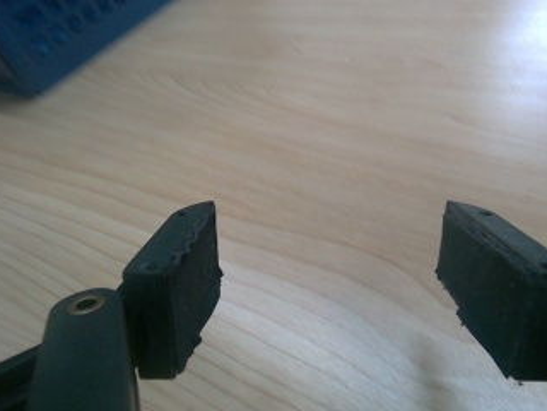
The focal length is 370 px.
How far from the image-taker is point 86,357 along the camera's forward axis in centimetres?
5.2

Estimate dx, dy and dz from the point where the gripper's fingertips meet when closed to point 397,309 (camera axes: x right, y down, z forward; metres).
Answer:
(0.030, 0.032, 0.024)

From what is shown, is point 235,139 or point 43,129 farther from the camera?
point 43,129

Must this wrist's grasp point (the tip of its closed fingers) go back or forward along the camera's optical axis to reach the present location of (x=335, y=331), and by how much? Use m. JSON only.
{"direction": "forward", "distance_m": 0.024}

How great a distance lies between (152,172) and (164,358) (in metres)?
0.162

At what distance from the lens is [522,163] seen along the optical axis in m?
0.167

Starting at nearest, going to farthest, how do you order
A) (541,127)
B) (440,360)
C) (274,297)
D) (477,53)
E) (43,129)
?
(440,360) < (274,297) < (541,127) < (477,53) < (43,129)

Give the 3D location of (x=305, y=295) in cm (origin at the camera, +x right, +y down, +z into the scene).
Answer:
(1.3, 3.6, 14.8)

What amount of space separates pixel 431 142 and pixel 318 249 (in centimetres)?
8.5

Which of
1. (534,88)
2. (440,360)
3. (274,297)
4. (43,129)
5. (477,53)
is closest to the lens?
(440,360)

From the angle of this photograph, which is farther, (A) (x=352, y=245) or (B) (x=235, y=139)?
(B) (x=235, y=139)

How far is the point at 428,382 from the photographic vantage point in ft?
0.388

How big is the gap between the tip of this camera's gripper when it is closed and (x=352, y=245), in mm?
51

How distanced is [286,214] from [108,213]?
9.7 centimetres

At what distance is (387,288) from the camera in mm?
142

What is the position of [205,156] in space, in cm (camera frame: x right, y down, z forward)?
(-3.8, -2.8, 21.6)

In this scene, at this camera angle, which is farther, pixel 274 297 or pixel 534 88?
pixel 534 88

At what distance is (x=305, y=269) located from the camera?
0.509 ft

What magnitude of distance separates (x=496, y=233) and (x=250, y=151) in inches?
6.09

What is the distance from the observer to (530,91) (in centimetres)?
19.7

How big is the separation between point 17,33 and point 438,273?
0.335 metres

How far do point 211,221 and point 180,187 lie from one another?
12.1 centimetres

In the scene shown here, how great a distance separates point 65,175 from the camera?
0.758 feet

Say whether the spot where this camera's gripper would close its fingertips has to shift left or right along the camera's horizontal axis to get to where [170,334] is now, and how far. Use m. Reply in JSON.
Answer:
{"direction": "left", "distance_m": 0.035}

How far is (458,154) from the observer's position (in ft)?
0.584

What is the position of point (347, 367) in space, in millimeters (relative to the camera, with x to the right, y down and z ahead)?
(26, 56, 127)

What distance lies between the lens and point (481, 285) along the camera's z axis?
74mm
